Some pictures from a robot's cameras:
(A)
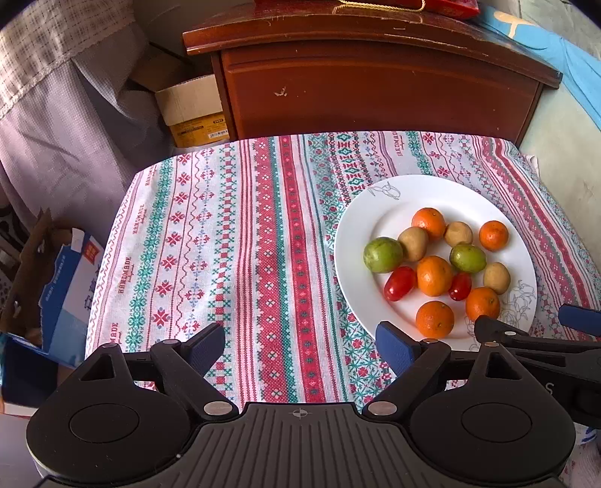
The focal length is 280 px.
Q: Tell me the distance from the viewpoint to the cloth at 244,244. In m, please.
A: Approximately 0.259 m.
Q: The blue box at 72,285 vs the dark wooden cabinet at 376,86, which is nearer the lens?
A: The dark wooden cabinet.
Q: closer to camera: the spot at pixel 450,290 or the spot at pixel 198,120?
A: The spot at pixel 450,290.
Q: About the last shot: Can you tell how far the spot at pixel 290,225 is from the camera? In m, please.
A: Approximately 0.267 m.
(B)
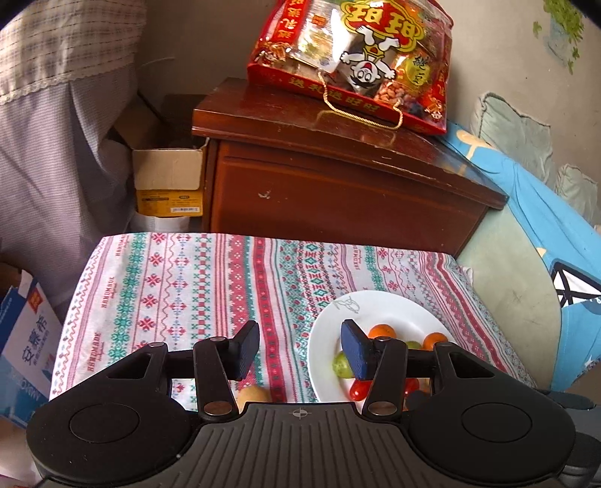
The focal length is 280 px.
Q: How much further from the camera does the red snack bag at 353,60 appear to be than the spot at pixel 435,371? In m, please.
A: Approximately 0.312 m.
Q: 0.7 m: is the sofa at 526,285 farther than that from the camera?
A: No.
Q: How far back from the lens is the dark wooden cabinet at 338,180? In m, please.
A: Approximately 0.342 m.
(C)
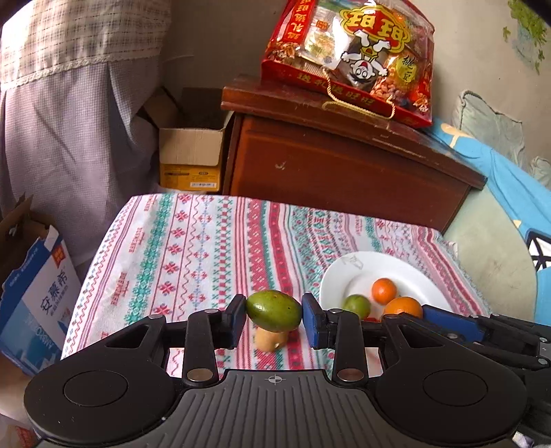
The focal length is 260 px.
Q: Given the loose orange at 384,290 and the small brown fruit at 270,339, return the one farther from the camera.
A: The loose orange.
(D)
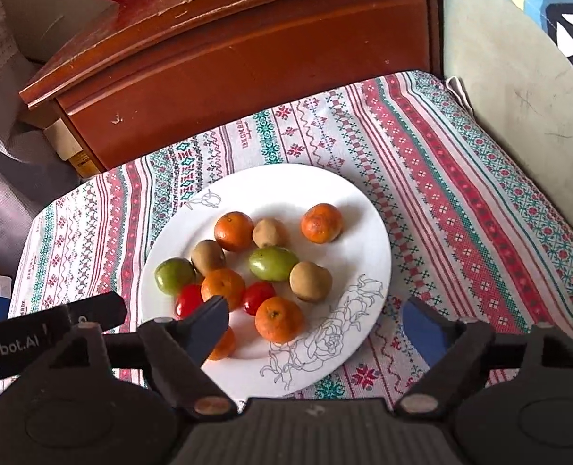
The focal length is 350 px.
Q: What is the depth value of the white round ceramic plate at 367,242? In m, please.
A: Approximately 0.256 m.
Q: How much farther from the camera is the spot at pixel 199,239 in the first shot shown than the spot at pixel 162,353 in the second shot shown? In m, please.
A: 0.183 m.
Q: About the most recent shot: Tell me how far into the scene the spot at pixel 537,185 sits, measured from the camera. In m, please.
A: Approximately 0.251 m.
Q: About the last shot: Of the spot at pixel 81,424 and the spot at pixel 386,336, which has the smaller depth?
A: The spot at pixel 81,424.
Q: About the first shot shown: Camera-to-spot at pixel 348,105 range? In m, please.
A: Approximately 0.303 m.
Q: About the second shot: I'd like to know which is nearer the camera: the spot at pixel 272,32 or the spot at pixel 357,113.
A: The spot at pixel 272,32.
